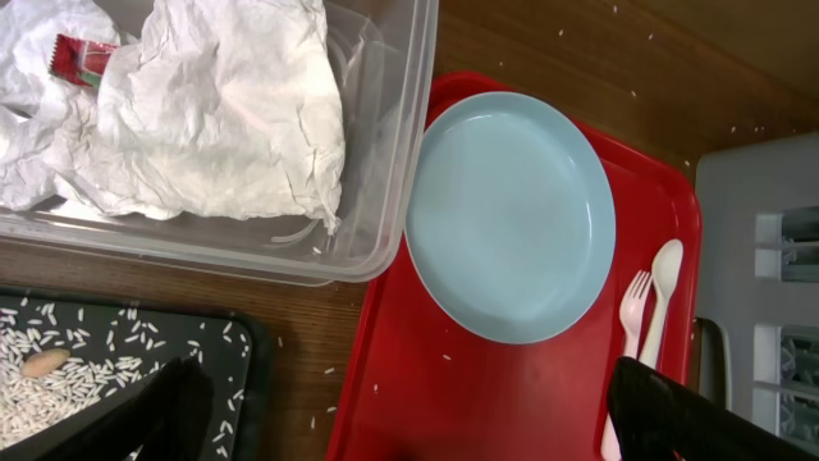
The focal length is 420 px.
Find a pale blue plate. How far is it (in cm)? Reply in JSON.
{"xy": [509, 217], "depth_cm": 32.2}
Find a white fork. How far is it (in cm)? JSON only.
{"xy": [632, 306], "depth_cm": 35.3}
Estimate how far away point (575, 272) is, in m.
0.337
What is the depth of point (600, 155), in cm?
36.3
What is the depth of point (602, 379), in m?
0.341
